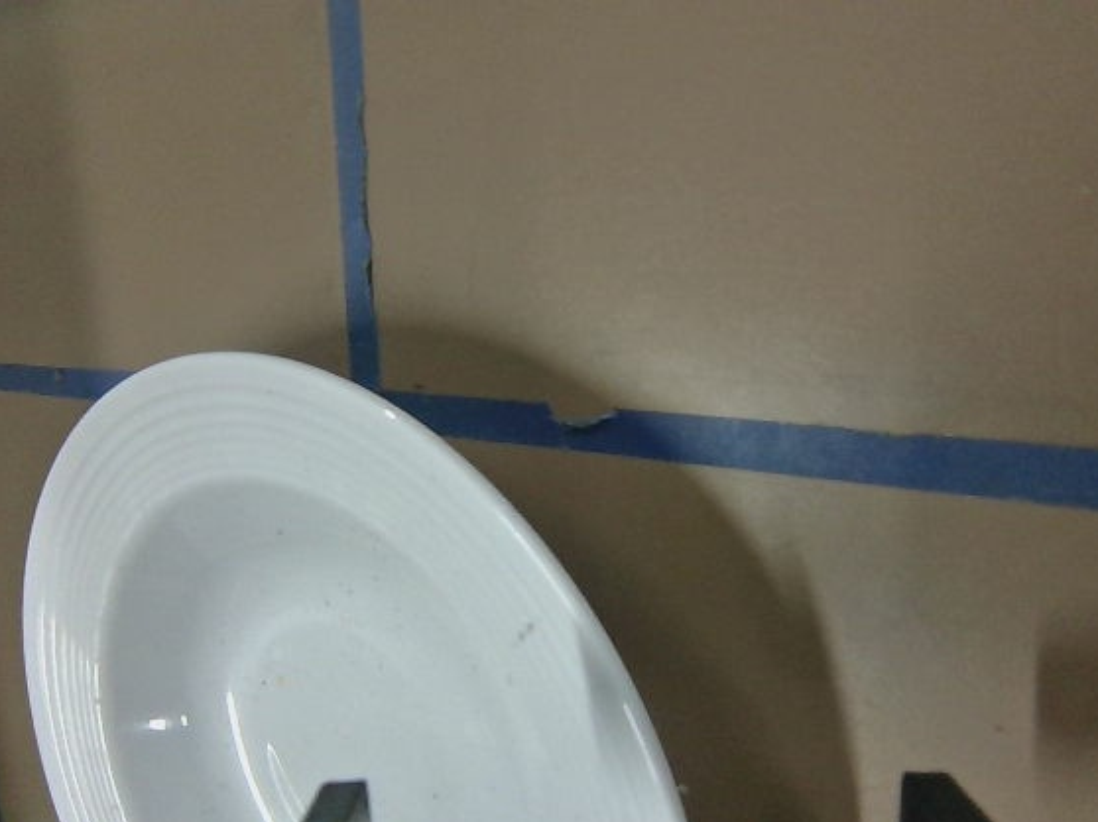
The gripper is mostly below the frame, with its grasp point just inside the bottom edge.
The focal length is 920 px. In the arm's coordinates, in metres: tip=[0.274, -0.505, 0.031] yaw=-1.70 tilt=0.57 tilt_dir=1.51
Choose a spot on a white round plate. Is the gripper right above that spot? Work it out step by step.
White round plate: pixel (286, 598)
Going straight down, the gripper lands at: (636, 795)
Error right in the picture: about -0.121 m
Error up in the picture: about 0.013 m
Picture right, in the arm's axes = (cos(yaw), sin(yaw)) = (cos(-1.70), sin(-1.70)) = (-0.129, -0.992)
Picture up, in the arm's axes = (-sin(yaw), cos(yaw)) = (0.992, -0.129)
Move = error right * picture right + error up * picture up = -0.121 * (-0.129, -0.992) + 0.013 * (0.992, -0.129) = (0.029, 0.118) m
Target = tip + move = (0.274, -0.505) + (0.029, 0.118) = (0.303, -0.387) m
Distance to move = sqrt(0.029^2 + 0.118^2) = 0.122 m
Lined up (within 0.02 m)? 0.122 >= 0.02, so no
